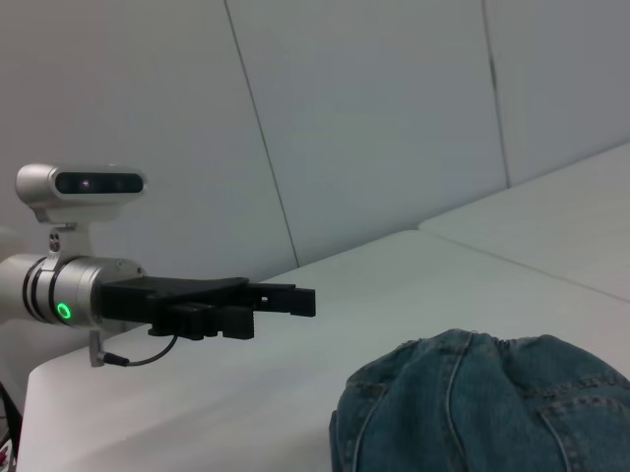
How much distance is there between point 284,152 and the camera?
84.9 centimetres

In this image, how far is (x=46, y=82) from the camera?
28.48 inches

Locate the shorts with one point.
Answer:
(482, 403)

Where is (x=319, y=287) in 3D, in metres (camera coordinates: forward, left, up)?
(0.796, 0.002, -0.067)

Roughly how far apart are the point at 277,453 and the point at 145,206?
434 millimetres

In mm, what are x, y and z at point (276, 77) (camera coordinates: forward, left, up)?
(814, 61, 219)

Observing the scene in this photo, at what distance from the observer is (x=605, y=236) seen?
2.397ft

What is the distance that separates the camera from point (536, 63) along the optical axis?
3.093ft

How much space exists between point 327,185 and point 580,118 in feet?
1.489

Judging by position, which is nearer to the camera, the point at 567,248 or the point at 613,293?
the point at 613,293

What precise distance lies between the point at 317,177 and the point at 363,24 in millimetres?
222

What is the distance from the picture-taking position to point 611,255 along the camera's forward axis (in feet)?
2.234

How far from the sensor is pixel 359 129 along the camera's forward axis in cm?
87.6

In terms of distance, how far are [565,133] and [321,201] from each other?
43.7cm

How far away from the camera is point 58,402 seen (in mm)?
664

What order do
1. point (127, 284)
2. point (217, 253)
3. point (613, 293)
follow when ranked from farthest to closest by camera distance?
point (217, 253), point (613, 293), point (127, 284)

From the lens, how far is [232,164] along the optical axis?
32.60 inches
